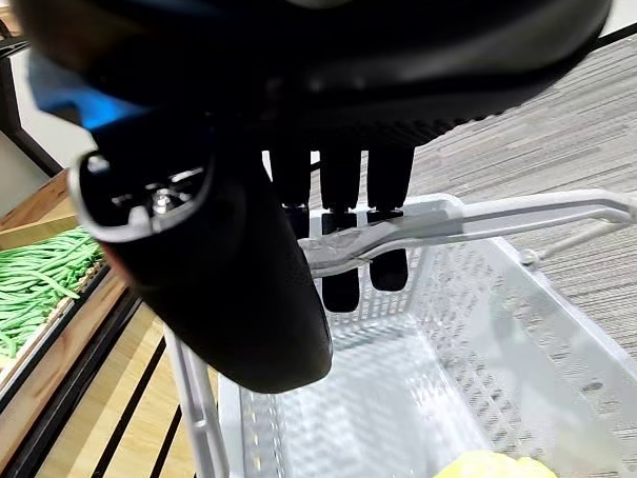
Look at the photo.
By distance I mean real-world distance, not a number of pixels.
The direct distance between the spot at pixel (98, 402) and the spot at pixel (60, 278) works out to nineteen centimetres.
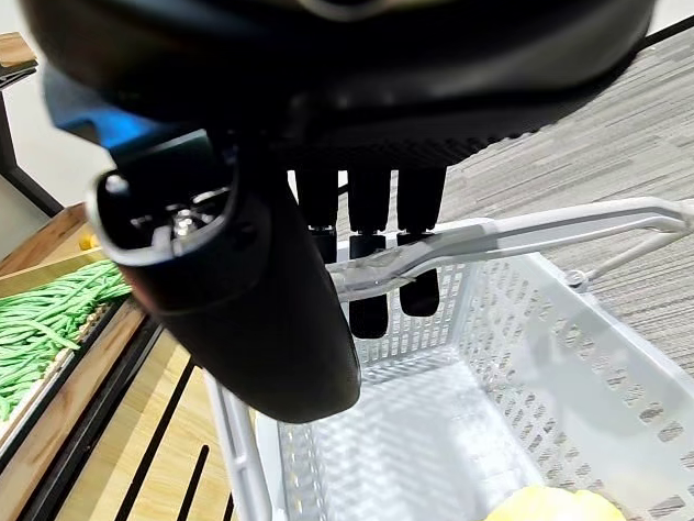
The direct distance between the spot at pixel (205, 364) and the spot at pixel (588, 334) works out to twenty-seven centimetres.
